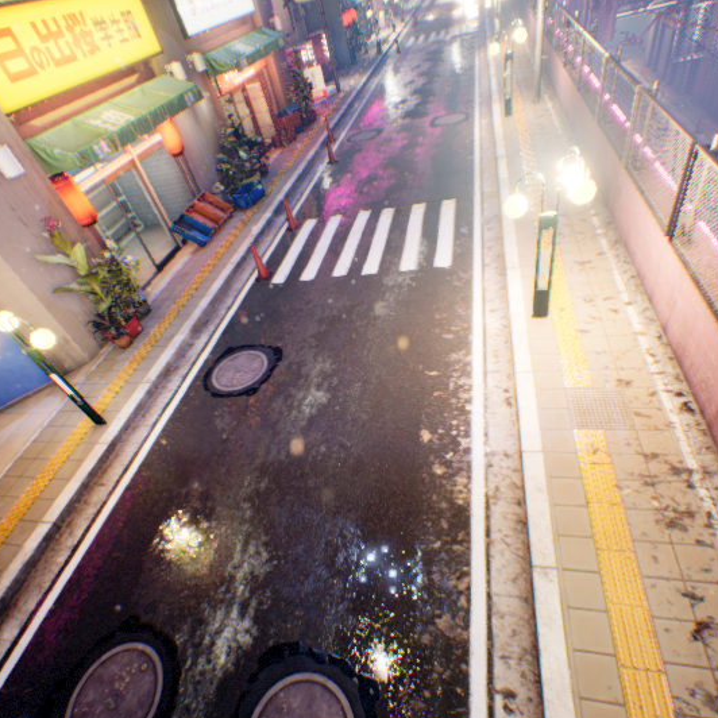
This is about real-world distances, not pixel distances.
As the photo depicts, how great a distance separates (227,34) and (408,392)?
1560 centimetres

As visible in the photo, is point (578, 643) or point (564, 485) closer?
point (578, 643)

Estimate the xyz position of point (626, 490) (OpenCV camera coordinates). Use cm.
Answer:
(284, 141, 451)

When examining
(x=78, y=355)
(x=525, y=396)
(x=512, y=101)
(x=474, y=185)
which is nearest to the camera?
(x=525, y=396)

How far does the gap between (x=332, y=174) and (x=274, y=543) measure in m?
12.7

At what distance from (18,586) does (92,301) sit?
556 cm

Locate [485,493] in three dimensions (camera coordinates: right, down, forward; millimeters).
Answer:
(1502, 1620, 5053)

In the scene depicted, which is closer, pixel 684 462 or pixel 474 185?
pixel 684 462

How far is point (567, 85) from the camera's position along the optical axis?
12643 millimetres

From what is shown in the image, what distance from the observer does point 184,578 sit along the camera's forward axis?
5.04 metres

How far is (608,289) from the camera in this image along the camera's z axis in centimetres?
703

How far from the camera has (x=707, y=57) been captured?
26116mm

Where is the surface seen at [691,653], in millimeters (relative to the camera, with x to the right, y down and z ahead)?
(2717, 2420, 3378)

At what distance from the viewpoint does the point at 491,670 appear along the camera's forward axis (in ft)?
12.3

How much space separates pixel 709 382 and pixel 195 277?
10150 millimetres

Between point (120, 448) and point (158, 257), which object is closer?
point (120, 448)

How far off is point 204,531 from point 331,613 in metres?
2.09

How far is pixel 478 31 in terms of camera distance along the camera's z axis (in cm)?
2876

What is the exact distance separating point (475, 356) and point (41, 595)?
6.79 meters

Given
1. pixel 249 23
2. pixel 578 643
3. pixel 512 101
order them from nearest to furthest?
pixel 578 643 → pixel 512 101 → pixel 249 23

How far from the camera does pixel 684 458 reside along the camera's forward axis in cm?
464

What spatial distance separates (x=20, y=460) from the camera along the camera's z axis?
276 inches

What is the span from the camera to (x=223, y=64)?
13.5m
